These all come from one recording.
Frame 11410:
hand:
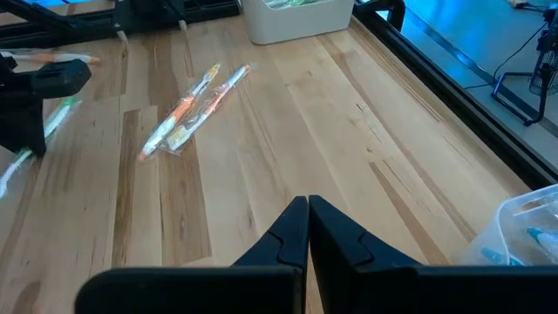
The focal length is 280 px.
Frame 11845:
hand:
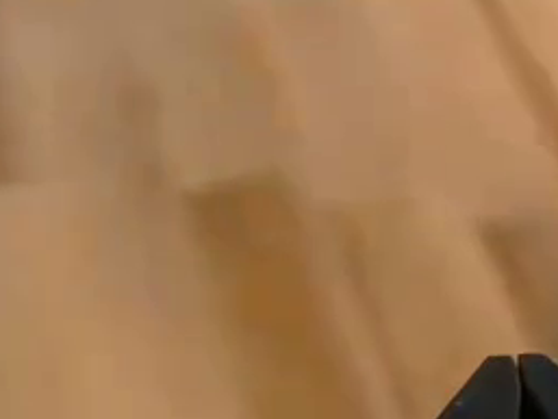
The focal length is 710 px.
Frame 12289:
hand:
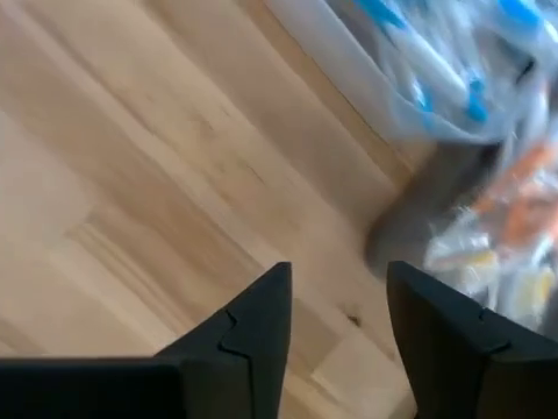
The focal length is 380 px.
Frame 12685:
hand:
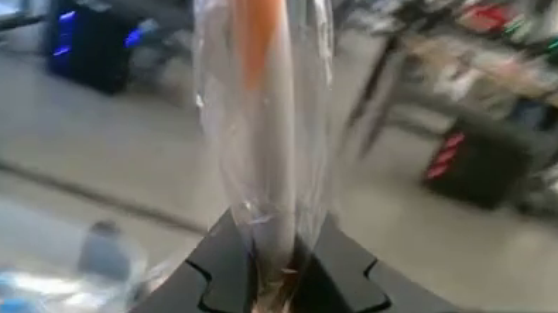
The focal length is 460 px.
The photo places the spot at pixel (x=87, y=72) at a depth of 271.3 cm.
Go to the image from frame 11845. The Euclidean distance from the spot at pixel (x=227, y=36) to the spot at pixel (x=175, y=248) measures 8.9 cm.
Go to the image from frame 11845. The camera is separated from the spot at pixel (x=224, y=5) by 29.2 cm.
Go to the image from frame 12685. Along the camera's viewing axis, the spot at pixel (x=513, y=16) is 345.2 cm out.
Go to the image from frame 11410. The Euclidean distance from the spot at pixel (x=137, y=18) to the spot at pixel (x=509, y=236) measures 60.8 cm.
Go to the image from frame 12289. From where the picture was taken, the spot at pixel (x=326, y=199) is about 24.7 cm away.
